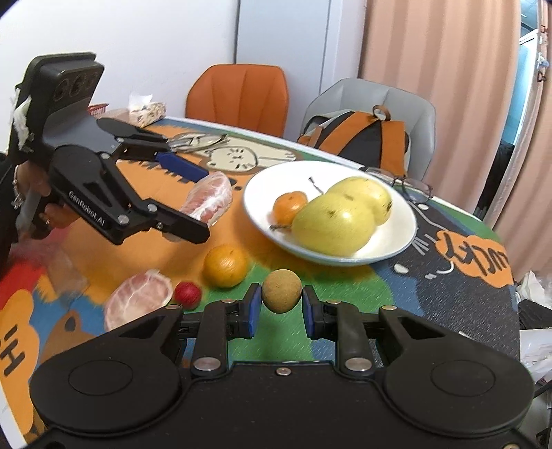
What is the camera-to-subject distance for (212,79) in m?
1.020

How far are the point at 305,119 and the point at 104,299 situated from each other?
2.719 feet

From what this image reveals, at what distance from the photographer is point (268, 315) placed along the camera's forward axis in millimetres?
208

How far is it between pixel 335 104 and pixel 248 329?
2.876 ft

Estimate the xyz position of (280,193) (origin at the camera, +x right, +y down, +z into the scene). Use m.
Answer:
(-0.004, -0.045, 0.336)

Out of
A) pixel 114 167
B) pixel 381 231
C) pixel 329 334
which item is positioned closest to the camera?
pixel 329 334

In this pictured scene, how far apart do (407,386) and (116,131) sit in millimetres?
267

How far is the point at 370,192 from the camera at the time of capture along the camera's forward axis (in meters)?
0.267

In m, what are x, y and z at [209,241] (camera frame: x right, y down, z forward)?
(-0.081, 0.015, 0.274)

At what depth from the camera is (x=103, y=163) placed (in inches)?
5.97

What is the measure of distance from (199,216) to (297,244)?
0.109 metres

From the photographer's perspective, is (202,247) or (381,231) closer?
(202,247)

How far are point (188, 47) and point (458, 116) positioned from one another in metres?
1.398

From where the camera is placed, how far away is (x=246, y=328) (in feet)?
0.328

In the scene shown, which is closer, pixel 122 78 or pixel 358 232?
pixel 358 232

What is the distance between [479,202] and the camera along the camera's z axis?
4.130 feet

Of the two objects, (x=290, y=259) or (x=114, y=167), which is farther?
(x=290, y=259)

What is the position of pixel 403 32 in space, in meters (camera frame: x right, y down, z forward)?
(0.655, -1.064, 0.991)

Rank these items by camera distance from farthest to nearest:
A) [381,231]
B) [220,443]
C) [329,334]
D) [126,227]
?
1. [381,231]
2. [126,227]
3. [329,334]
4. [220,443]

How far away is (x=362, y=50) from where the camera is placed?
116.6 centimetres

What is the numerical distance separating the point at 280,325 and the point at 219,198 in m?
0.117

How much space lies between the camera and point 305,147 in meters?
0.536

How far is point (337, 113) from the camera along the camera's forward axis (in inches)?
31.31
